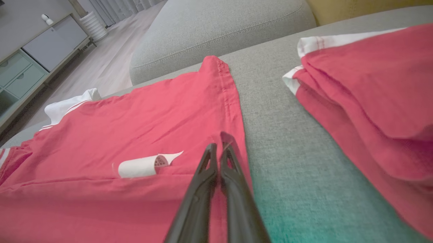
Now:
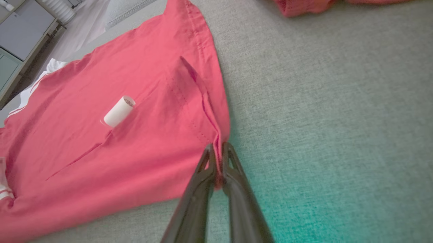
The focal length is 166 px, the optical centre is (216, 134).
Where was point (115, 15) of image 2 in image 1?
[142, 62]
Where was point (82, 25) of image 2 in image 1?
[111, 45]
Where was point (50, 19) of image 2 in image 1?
[83, 36]
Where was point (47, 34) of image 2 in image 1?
[78, 49]
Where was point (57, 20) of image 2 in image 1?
[89, 37]
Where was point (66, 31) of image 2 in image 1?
[95, 48]
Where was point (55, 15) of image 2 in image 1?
[89, 33]
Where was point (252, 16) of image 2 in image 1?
[337, 180]
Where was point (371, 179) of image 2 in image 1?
out of view
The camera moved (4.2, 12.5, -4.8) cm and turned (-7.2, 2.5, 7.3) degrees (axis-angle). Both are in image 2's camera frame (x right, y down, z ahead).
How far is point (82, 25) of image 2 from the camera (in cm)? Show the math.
Match in image 1: (111, 45)
Lens distortion: too large to triangulate
Estimated depth ≈ 201.1 cm
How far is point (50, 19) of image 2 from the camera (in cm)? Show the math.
Match in image 1: (83, 36)
Lens distortion: too large to triangulate
Estimated depth ≈ 209.2 cm
